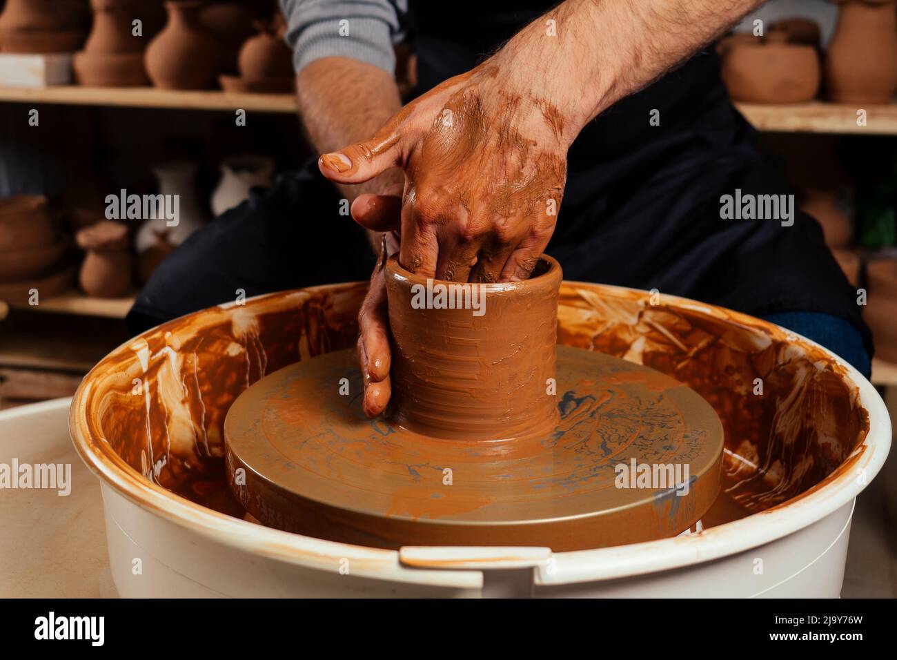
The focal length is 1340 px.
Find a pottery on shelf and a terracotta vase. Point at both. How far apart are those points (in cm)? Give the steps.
Pottery on shelf: at (770, 70), depth ≈ 157.1 cm
Terracotta vase: at (472, 355), depth ≈ 84.2 cm
Gap in the image plane ≈ 48.1 cm
Depth gap = 157.1 - 84.2 = 72.9 cm
Straight-line distance = √(gap in the image plane² + depth gap²) = √(48.1² + 72.9²) = 87.3 cm
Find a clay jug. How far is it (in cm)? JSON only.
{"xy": [105, 259], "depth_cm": 183.2}
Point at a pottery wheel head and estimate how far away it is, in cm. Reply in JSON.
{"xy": [475, 487], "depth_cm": 81.2}
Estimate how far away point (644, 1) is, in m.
0.928
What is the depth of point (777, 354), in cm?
98.1
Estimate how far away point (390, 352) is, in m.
0.881
